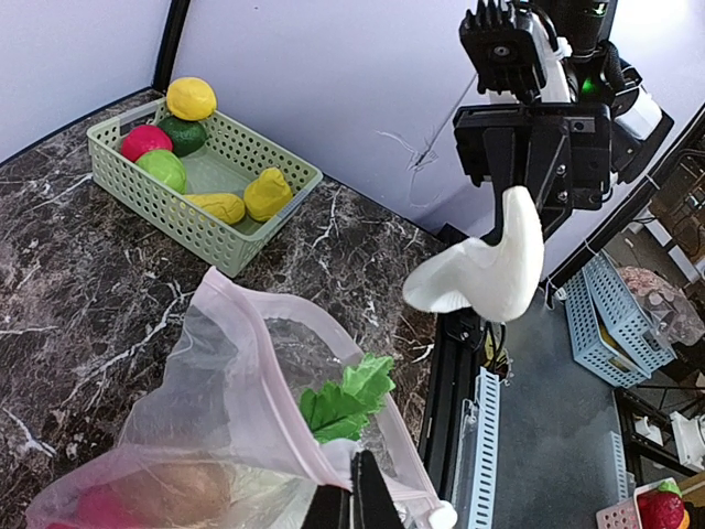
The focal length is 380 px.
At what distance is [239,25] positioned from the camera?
637mm

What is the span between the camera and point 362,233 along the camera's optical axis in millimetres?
641

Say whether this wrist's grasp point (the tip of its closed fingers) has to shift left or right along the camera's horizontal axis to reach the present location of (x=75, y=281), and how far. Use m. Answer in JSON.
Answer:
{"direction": "left", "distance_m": 0.308}

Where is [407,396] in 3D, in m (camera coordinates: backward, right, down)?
(-0.455, 0.081, 0.164)

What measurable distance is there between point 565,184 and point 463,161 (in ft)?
0.238

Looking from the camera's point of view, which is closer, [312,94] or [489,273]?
[489,273]

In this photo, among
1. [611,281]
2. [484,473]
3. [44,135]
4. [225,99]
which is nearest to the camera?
[484,473]

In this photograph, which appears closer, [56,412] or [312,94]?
[56,412]

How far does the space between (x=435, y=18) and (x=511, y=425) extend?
671mm

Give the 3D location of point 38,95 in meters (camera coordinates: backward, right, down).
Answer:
(-0.422, -0.487, -0.273)

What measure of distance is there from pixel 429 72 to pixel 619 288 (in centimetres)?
56.9

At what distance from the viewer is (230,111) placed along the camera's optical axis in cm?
76.1

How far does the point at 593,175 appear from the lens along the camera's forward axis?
193 millimetres

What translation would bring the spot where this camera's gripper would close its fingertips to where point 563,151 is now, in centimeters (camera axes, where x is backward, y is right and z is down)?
(-8.2, 11.6, -11.6)

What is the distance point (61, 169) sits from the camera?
17.40 inches

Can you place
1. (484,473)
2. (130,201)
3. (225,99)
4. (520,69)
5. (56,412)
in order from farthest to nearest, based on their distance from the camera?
(225,99)
(130,201)
(484,473)
(56,412)
(520,69)

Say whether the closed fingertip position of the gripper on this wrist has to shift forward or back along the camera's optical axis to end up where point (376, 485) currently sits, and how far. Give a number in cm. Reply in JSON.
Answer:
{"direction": "back", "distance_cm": 1.9}

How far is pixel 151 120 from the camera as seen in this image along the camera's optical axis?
0.515 metres

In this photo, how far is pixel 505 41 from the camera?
5.51 inches

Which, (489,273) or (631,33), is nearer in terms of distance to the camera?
(489,273)

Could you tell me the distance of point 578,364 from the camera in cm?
66.9

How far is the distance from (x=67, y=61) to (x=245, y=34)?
35.1 centimetres

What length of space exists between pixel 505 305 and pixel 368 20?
62.0cm

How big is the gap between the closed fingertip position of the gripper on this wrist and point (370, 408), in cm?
10.5

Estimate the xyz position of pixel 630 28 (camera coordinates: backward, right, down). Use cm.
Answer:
(-42.6, 49.5, -41.0)

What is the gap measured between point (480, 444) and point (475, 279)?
383 mm

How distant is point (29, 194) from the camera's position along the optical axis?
1.279 ft
